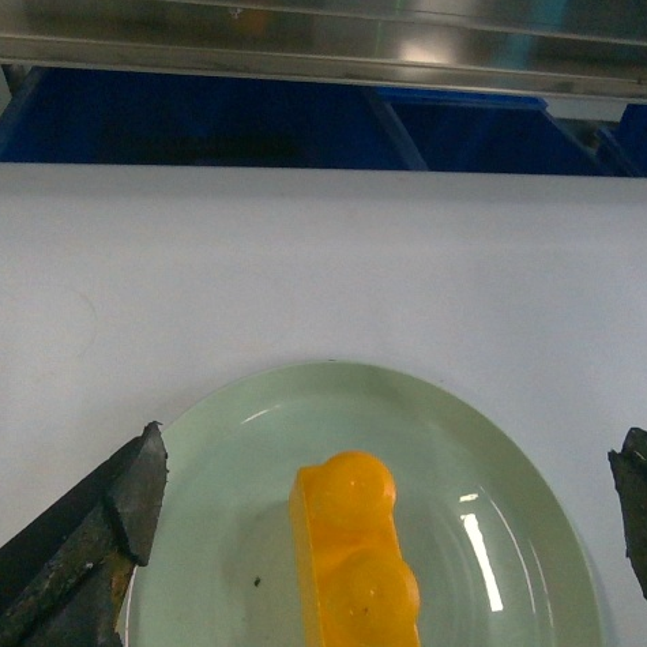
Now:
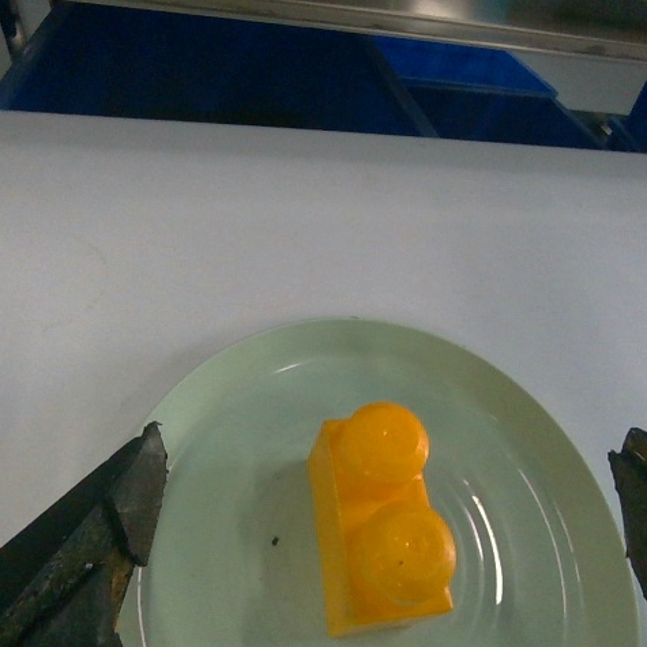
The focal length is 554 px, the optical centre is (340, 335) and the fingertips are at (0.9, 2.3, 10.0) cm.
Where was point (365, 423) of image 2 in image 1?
[335, 472]
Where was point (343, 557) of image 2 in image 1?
[316, 602]
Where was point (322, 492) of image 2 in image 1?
[298, 536]
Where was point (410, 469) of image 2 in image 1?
[378, 515]
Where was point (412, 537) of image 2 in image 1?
[376, 584]
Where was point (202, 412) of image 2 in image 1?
[187, 457]
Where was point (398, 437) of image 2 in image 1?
[365, 487]
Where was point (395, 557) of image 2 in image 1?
[361, 604]
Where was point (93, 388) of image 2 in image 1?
[83, 436]
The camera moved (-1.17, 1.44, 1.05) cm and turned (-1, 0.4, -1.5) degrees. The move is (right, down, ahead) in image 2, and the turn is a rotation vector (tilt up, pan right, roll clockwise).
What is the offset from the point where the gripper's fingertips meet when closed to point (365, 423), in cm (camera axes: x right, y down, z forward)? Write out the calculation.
Same point in image 1: (335, 472)
Lens distortion: small
With the camera's turn undone = (335, 472) rotated by (1, -0.4, 1.5) degrees = (328, 462)
Shift in y = 462 − 423 = 39 px
Pixels from centre = 462 − 335 = 127 px
Depth = (focal length × move down − pixels from centre × move ahead) / shift = (554 × 1.44 − 127 × 1.05) / 39 = (797.76 − 133.35) / 39 = 664.41 / 39 = 17.0 cm
Right of the camera = (x − centre x) × depth / focal length = (365 − 340) × 17.0 / 554 = 0.8 cm
Down from the camera = (y − centre y) × depth / focal length = (423 − 335) × 17.0 / 554 = 2.7 cm
From the fingertips = (right, down, depth) − fingertips = (0.8, 2.7, 17.0) − (0.9, 2.3, 10.0) = (-0.1, 0.4, 7.0) cm
Would the fingertips close on that exact spot? no
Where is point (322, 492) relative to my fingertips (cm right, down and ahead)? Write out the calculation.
Same point in image 1: (298, 536)
Lens distortion: small
With the camera's turn undone = (298, 536) rotated by (1, -0.4, 1.5) degrees = (289, 524)
Shift in x = 289 − 322 = -33 px
Pixels from centre = 289 − 340 = -51 px
Depth = (focal length × move right − pixels from centre × move ahead) / shift = (554 × (-1.17) − (-51) × 1.05) / (-33) = (-648.18 − (-53.55)) / (-33) = -594.63 / (-33) = 18.0 cm
Right of the camera = (x − centre x) × depth / focal length = (322 − 340) × 18.0 / 554 = -0.6 cm
Down from the camera = (y − centre y) × depth / focal length = (492 − 335) × 18.0 / 554 = 5.1 cm
From the fingertips = (right, down, depth) − fingertips = (-0.6, 5.1, 18.0) − (0.9, 2.3, 10.0) = (-1.5, 2.8, 8.0) cm
Would the fingertips close on that exact spot? no
